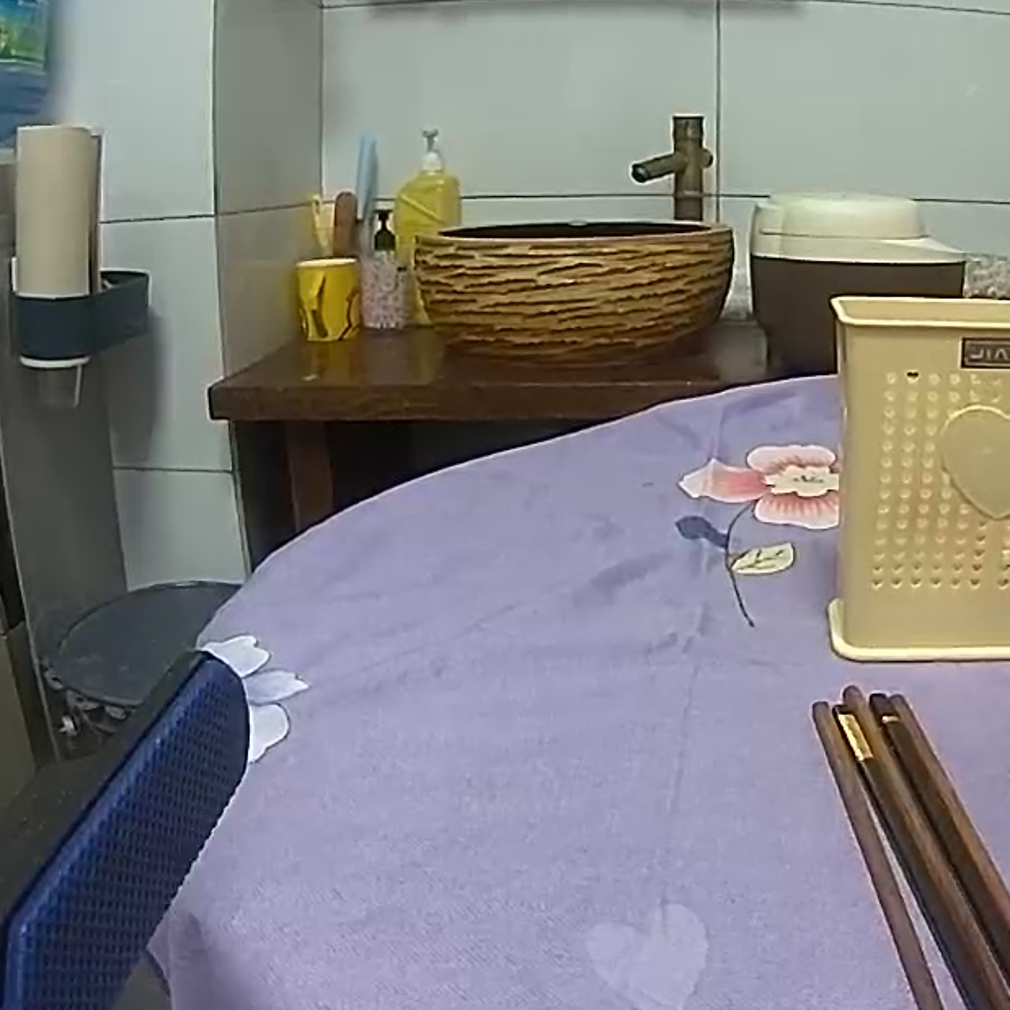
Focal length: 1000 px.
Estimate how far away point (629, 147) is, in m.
1.447
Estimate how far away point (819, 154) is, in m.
1.457
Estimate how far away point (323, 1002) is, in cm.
22.5
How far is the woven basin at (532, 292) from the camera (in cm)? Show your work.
Actual size ≈ 14.9 cm
Edge pixels: (572, 224), (575, 363)
Size in pixels = √((575 − 572)² + (363 − 224)²) = 139 px
Distance from the camera = focal length × actual size / size in pixels = 1000 × 14.9 / 139 = 107.2 cm
